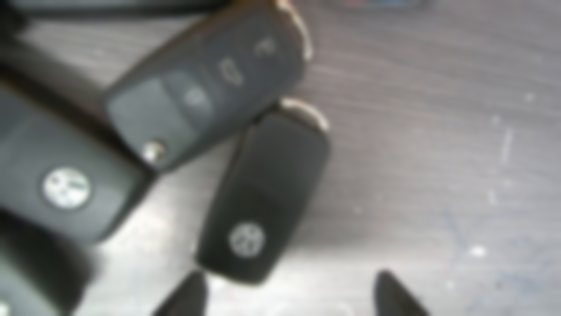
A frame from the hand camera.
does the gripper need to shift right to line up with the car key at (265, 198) No
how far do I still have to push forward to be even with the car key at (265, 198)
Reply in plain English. That'd be 0.8 cm.
